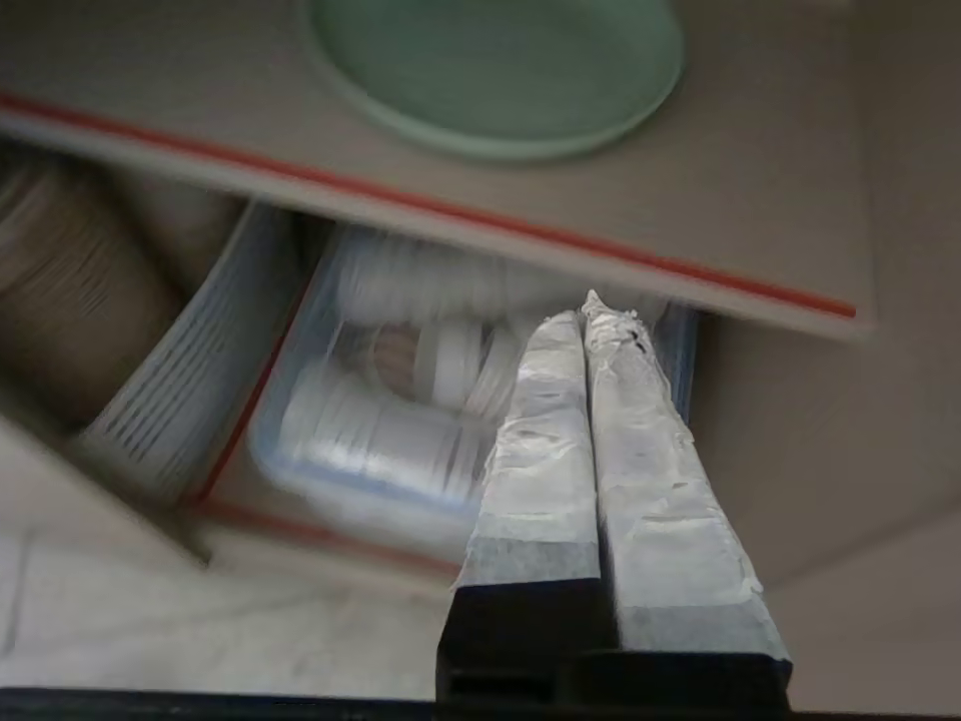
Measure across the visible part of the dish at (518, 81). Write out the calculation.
Real span ≈ 18.1 cm
Edges: (329, 81), (678, 81)
Span in pixels = 678 − 329 = 349 px
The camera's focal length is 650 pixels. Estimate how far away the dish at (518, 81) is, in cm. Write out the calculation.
Distance from the camera = focal length × real span / span in pixels = 650 × 18.1 / 349 = 33.7 cm
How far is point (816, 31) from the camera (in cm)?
41.8
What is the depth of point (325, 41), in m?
0.33
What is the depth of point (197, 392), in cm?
57.1
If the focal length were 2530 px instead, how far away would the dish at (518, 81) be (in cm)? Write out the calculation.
Distance from the camera = focal length × real span / span in pixels = 2530 × 18.1 / 349 = 131.2 cm
